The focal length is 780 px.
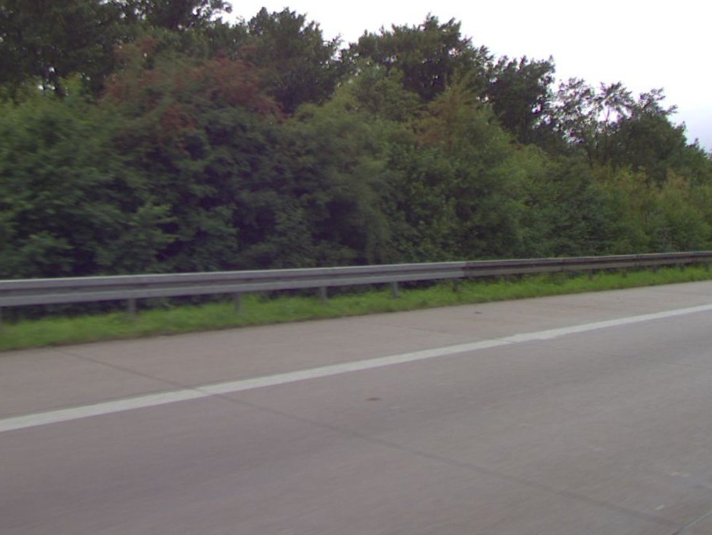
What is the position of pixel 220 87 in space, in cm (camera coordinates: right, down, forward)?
(-301, -386, 1708)

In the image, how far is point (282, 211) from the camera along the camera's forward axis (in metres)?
19.2

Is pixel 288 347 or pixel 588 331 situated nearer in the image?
pixel 288 347

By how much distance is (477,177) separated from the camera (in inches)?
878

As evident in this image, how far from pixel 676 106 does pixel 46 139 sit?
75510 mm

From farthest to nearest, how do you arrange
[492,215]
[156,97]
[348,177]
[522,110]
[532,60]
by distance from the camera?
[532,60] → [522,110] → [492,215] → [348,177] → [156,97]

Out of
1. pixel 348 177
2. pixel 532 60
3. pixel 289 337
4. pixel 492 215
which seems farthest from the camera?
pixel 532 60

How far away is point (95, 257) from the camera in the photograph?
512 inches

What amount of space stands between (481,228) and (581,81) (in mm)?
60696

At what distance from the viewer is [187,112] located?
15688 mm

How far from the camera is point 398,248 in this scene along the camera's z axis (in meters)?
22.2

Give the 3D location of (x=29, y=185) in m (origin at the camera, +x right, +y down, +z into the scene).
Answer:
(-5.64, -1.35, 12.81)

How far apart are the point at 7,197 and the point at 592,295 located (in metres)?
12.2

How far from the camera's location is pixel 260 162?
57.1 ft

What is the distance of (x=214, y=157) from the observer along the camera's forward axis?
51.9 ft

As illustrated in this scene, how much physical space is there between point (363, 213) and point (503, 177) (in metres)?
5.68

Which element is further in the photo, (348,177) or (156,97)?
(348,177)

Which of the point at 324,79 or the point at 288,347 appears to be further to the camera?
the point at 324,79

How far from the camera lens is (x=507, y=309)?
1438 centimetres

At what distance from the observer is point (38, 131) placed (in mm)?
12929

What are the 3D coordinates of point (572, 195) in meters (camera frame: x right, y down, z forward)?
(6.49, -2.13, 25.19)

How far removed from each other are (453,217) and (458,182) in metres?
0.90

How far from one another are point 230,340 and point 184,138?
22.3 feet
